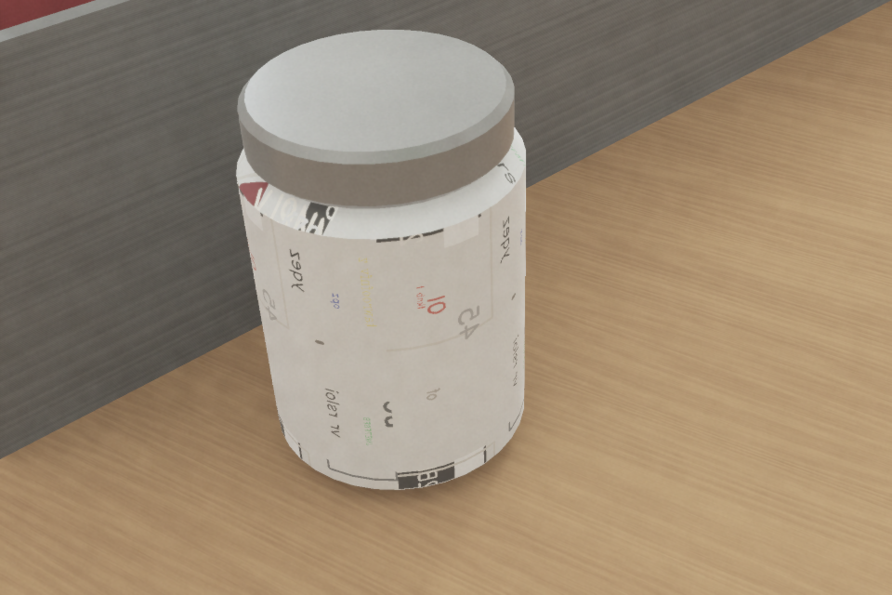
[request] For the spot at pixel column 39, row 200 and the spot at pixel column 336, row 198, how much farther from the camera is the first? I need it in millimetres.
[reply] Around 46 mm
[request] Does the spot at pixel column 697, row 16 or the jar seen at column 388, row 252 sit farther from the camera?
[reply] The spot at pixel column 697, row 16
[request] What depth would a depth sensor at the camera report for the spot at pixel column 14, row 518? I need it in millimetres.
[reply] Around 313 mm
